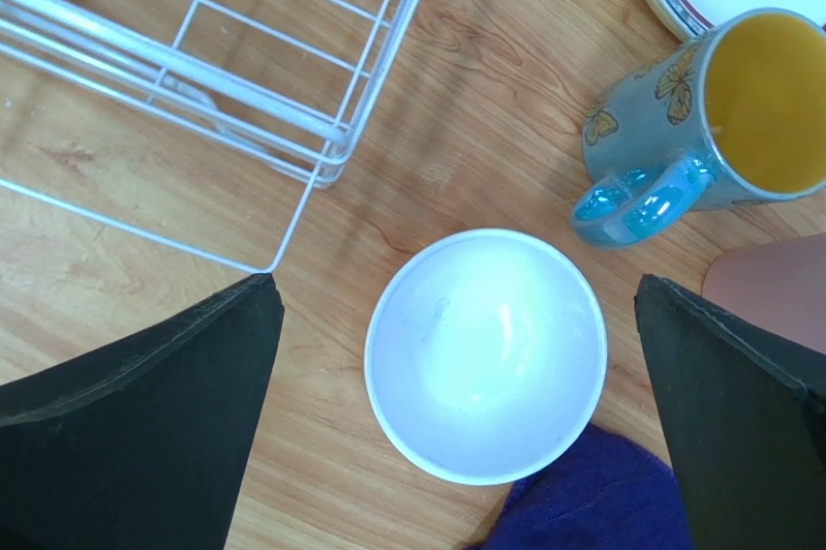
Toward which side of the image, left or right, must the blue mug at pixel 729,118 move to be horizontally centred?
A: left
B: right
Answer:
A
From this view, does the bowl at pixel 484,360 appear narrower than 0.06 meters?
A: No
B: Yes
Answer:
A
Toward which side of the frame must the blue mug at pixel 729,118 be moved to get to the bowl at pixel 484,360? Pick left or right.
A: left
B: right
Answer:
A
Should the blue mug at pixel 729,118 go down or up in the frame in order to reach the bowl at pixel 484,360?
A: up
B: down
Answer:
B
